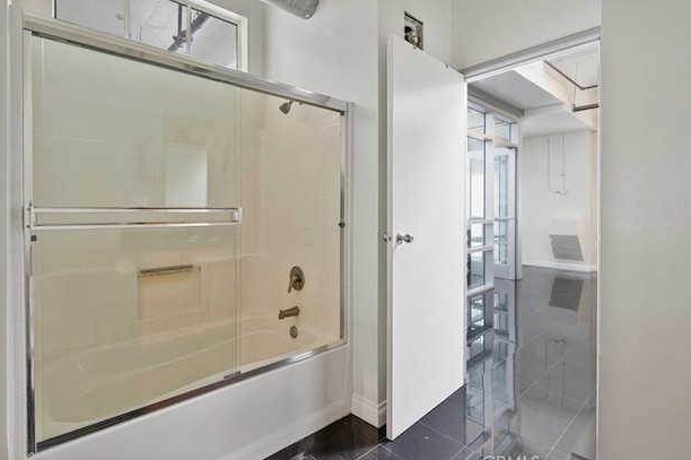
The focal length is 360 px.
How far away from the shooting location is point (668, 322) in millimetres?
1385

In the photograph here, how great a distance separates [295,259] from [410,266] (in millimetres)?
908

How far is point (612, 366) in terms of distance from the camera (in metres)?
1.52

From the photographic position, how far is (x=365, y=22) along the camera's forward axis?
2.02 metres

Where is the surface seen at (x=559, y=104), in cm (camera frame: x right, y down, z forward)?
(307, -180, 516)

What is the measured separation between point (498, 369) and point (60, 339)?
8.93 ft

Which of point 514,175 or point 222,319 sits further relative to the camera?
point 514,175

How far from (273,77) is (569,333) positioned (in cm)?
350

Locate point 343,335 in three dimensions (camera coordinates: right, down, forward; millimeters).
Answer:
(-9, 625, 2150)

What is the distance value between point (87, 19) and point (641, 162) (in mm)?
3247

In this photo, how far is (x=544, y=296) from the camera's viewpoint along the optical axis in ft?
16.0

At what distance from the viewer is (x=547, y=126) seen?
21.0 feet

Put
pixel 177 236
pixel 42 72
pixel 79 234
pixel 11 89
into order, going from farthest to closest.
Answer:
pixel 177 236 → pixel 79 234 → pixel 42 72 → pixel 11 89

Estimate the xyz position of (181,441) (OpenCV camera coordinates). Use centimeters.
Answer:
(-68, 87, 150)

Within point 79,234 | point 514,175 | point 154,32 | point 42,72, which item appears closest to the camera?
point 42,72

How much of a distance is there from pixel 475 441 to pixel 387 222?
1.23m

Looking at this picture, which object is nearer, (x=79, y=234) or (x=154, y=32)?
(x=79, y=234)

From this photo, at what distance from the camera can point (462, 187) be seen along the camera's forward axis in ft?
7.94

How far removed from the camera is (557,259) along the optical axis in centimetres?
716

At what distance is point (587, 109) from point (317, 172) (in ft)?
17.8

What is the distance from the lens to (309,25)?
2.45 metres

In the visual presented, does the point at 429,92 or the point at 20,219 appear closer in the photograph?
the point at 20,219

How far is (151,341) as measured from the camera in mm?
2135
